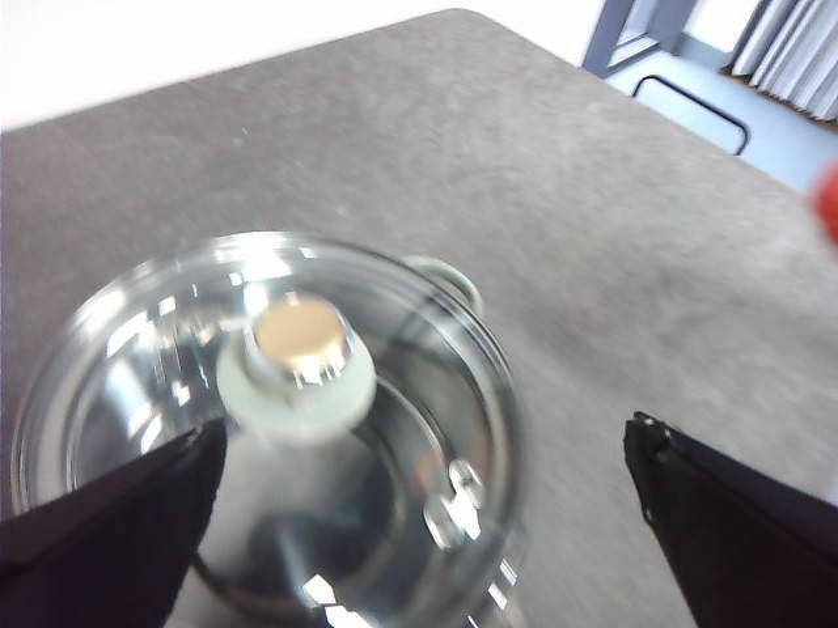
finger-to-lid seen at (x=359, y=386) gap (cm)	15
